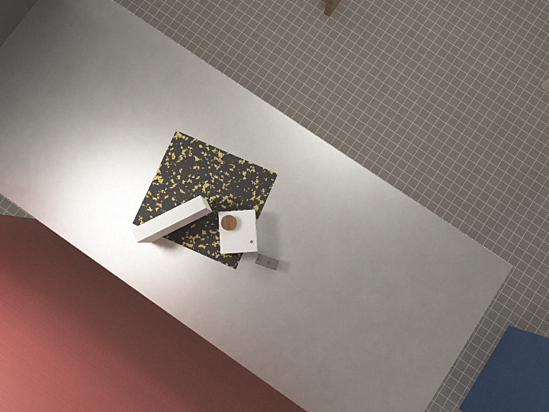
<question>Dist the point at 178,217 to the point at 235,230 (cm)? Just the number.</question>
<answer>15.6</answer>
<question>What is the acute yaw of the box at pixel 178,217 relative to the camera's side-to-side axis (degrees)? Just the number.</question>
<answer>27</answer>
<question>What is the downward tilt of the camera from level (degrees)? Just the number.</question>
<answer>84</answer>
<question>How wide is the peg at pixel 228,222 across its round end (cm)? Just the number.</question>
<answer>4.3</answer>
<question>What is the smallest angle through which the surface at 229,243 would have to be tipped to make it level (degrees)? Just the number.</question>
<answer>0</answer>
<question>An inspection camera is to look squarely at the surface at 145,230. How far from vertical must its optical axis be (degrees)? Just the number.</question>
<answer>0</answer>
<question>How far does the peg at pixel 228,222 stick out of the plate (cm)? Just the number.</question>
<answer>1.2</answer>
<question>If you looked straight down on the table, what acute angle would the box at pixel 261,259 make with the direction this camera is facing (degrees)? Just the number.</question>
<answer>74</answer>
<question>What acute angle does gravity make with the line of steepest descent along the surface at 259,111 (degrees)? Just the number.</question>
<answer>90</answer>
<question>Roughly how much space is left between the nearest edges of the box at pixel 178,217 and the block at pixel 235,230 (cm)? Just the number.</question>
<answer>2.5</answer>
